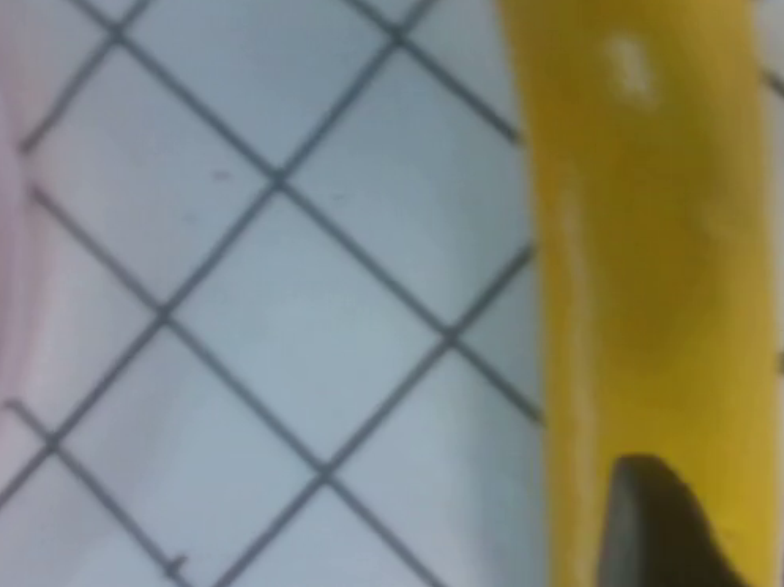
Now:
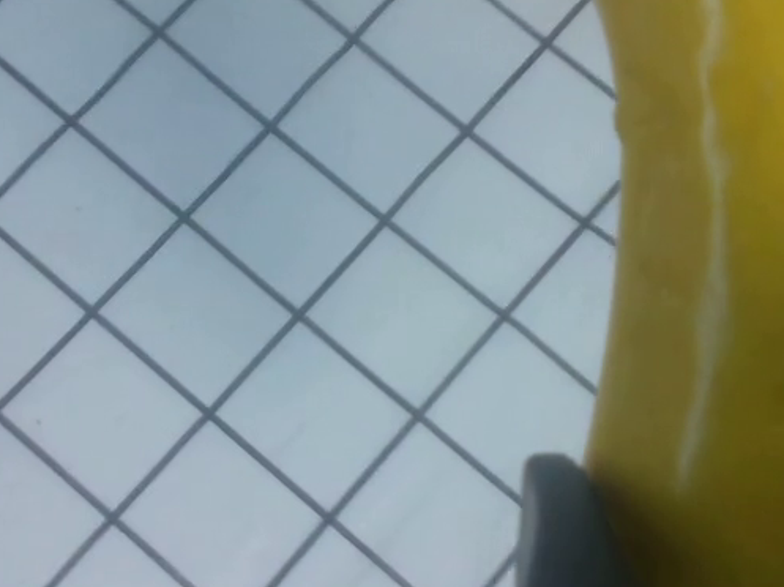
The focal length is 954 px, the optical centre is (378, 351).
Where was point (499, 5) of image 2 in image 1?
out of view
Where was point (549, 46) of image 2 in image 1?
out of view
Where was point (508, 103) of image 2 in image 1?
out of view
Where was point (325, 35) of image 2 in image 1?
out of view
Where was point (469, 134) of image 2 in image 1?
out of view
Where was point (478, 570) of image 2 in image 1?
out of view
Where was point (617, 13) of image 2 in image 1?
moved
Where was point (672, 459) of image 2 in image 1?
moved
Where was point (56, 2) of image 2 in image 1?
out of view
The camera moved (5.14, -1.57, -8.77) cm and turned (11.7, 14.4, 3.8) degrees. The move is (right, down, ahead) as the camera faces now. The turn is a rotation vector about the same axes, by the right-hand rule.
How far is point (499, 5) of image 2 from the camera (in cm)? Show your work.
In image 1: out of view, so can't triangulate
Depth by eye ~ 33.8 cm
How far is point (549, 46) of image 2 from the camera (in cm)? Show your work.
In image 1: out of view, so can't triangulate
Depth by eye ~ 33.5 cm
